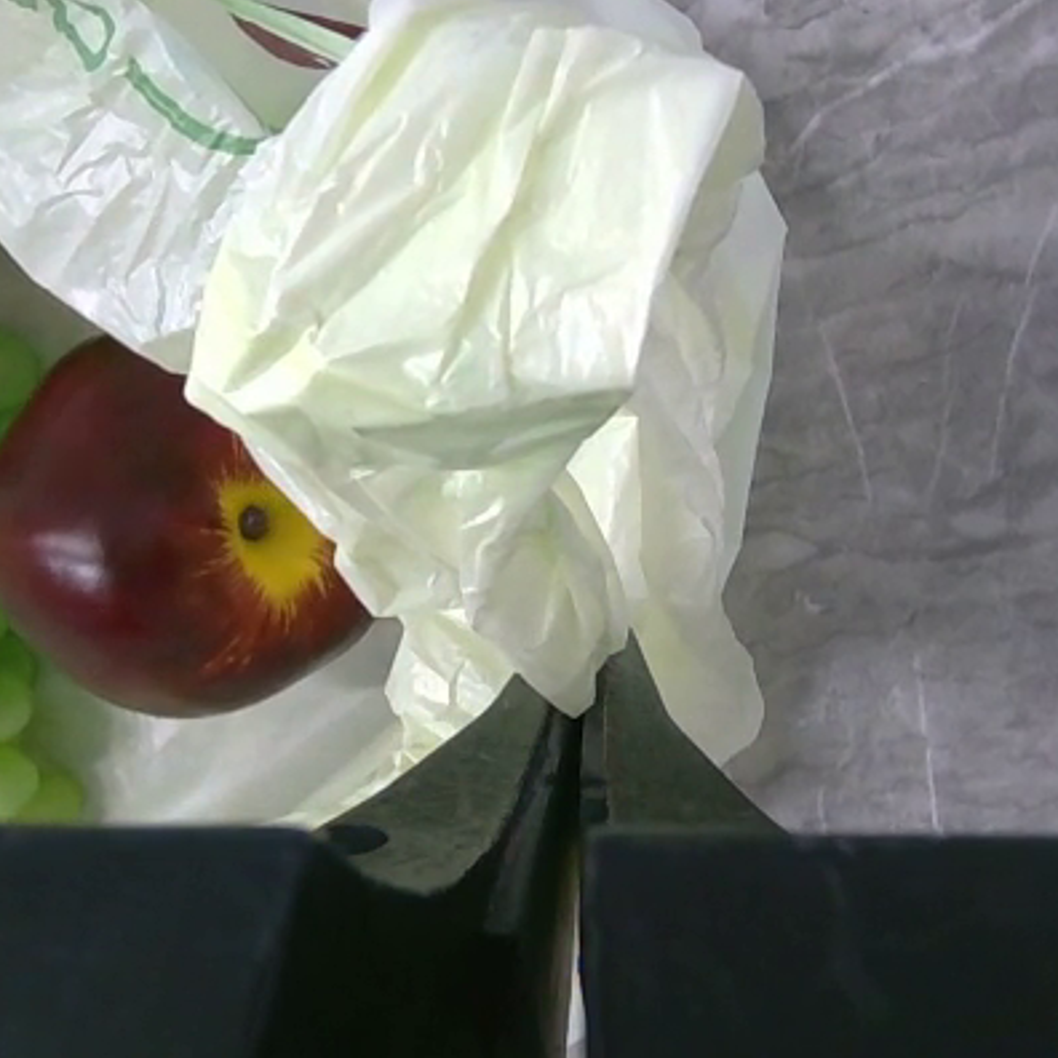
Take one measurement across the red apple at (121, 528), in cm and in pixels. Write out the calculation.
True size ≈ 6.6 cm
Edge pixels: (18, 420), (276, 690)
Size in the image = sqrt((276 - 18)^2 + (690 - 420)^2) = 373 px
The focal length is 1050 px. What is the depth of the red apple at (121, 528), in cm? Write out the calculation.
Distance = focal length * true size / size in the image = 1050 * 6.6 / 373 = 18.6 cm
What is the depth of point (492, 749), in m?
0.097
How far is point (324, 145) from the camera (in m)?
0.118
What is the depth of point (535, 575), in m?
0.128
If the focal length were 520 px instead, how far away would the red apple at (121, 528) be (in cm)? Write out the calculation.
Distance = focal length * true size / size in the image = 520 * 6.6 / 373 = 9.2 cm
